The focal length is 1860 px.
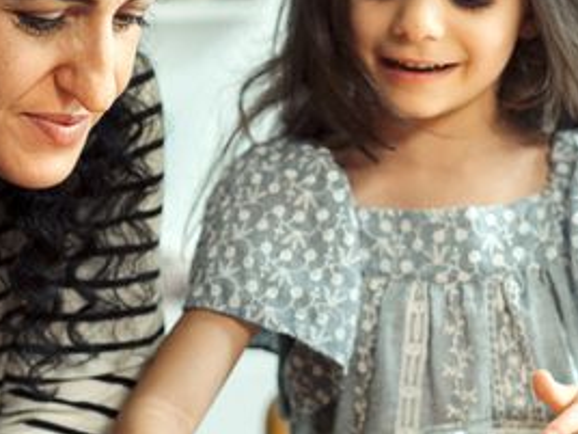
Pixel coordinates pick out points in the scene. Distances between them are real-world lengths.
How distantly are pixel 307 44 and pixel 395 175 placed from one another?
0.14 meters

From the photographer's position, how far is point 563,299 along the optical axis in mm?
1482

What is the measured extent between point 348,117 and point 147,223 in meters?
0.19

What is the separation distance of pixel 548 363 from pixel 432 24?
28 cm

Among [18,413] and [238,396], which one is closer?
[18,413]

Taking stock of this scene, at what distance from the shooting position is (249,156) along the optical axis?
1529 millimetres

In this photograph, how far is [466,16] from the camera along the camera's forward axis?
57.7 inches

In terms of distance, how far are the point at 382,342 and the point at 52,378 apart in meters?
0.27

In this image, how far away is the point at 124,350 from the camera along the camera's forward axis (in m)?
1.43

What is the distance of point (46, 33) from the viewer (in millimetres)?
1240

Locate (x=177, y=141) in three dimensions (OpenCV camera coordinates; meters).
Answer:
(-0.22, -0.15, 3.62)

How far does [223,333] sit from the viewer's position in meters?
1.45

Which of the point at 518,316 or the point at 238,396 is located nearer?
the point at 518,316

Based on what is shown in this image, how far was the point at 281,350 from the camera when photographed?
1.54 m

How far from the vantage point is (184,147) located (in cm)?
362

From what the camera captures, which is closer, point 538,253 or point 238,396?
point 538,253

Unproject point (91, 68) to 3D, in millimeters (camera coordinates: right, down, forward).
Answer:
(-131, -99, 1231)

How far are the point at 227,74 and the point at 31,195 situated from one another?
87.1 inches

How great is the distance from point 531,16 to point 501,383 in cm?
30

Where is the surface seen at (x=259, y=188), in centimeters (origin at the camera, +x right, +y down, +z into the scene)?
(-2, -2, 150)

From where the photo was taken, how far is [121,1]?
4.04 ft
